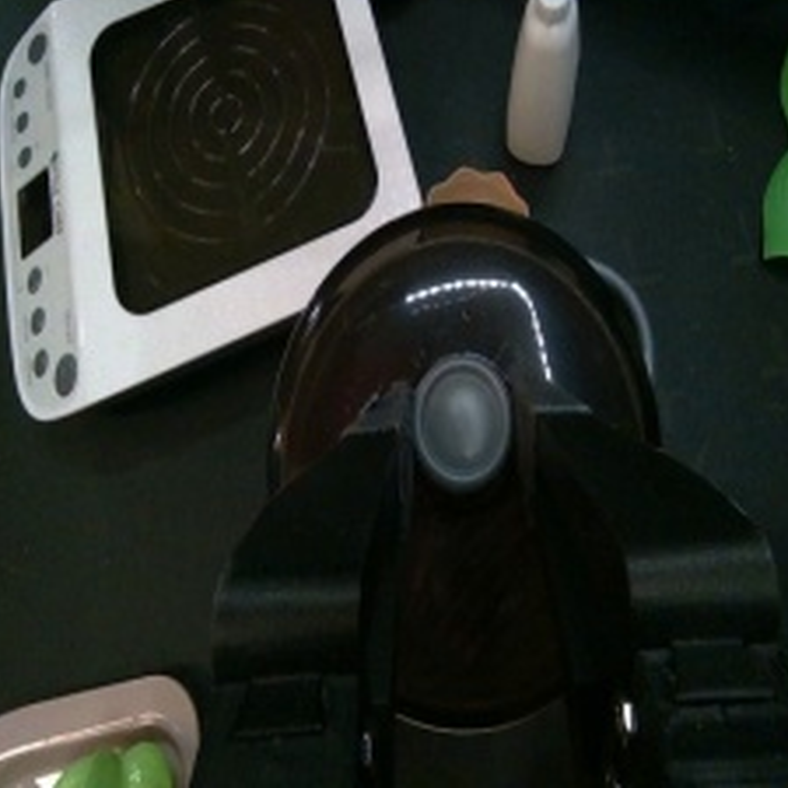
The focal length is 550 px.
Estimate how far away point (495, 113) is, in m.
0.260
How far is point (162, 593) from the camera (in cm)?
21.9
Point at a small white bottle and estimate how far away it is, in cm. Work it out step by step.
Pixel: (548, 61)
Endpoints: (517, 55), (576, 64)
Size in pixels = √((576 − 517)² + (64 − 55)²) = 60 px
Physical size ≈ 2.3 cm
Depth = focal length × physical size / size in pixels = 550 × 2.3 / 60 = 21.1 cm
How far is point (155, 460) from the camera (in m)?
0.232
